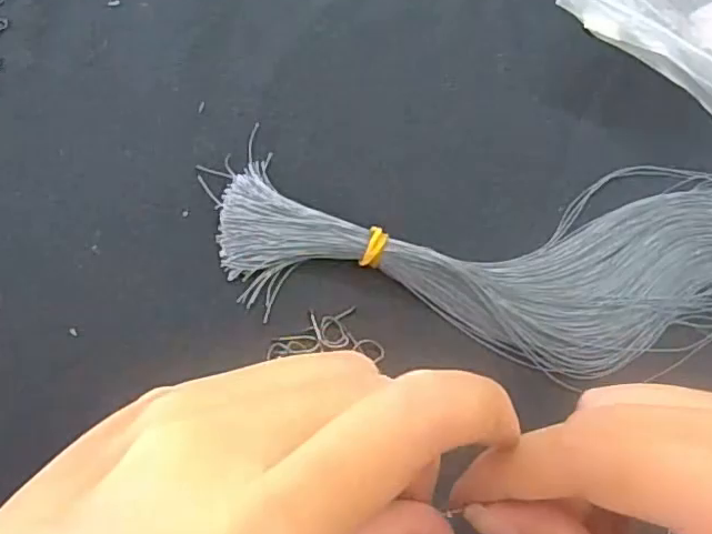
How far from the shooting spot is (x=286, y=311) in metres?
0.222

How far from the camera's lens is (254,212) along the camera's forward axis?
0.760 ft

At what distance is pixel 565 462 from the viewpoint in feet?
0.447

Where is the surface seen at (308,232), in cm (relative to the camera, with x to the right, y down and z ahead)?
(-1.6, -1.2, 22.9)

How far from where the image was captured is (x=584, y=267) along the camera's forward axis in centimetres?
25.0

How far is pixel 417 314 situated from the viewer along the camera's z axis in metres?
0.232

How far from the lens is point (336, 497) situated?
4.07 inches

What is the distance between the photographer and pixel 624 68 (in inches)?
12.30

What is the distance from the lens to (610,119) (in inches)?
11.57

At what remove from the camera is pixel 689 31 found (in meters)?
0.284
